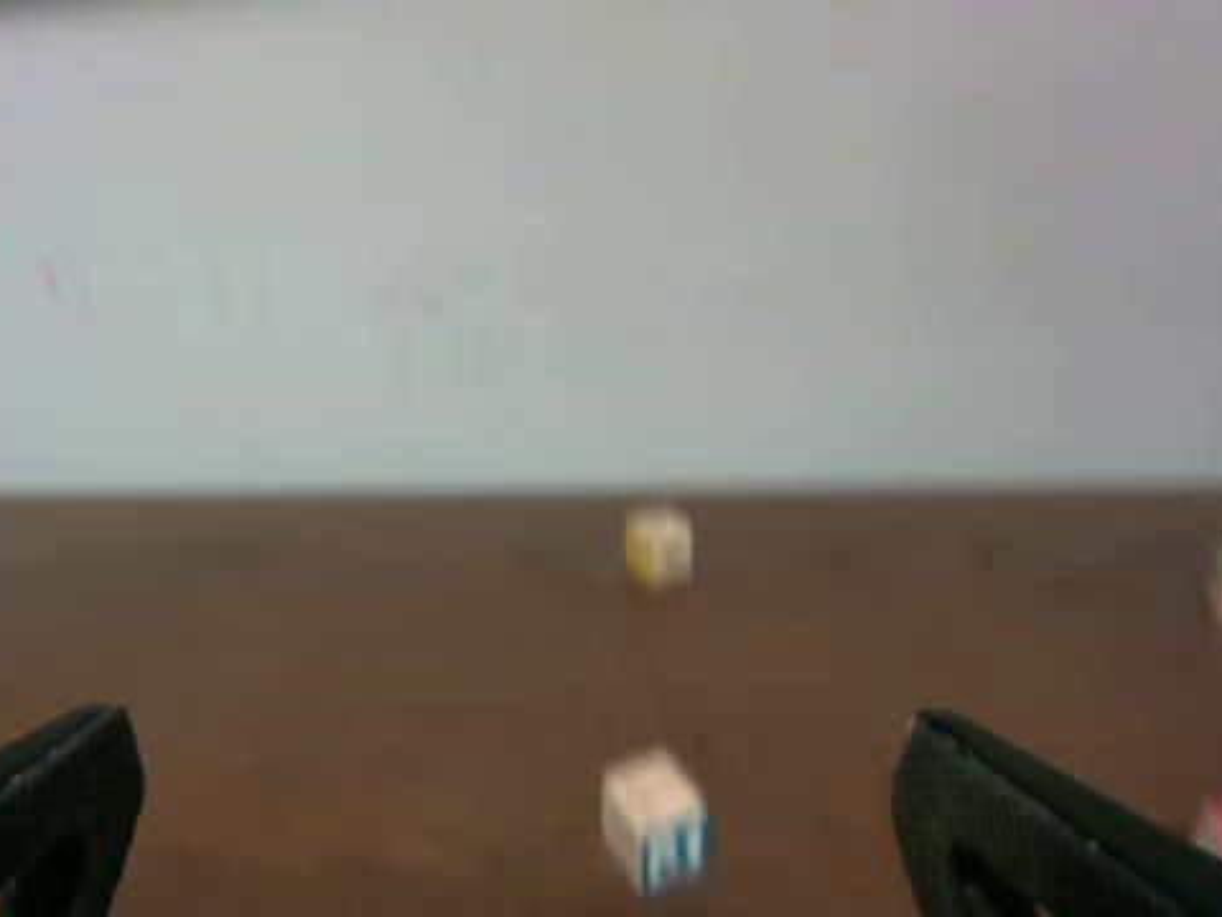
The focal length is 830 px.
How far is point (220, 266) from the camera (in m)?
0.641
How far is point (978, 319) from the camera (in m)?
0.612
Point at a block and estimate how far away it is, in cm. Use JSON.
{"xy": [653, 813], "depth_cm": 31.0}
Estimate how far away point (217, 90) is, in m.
0.595
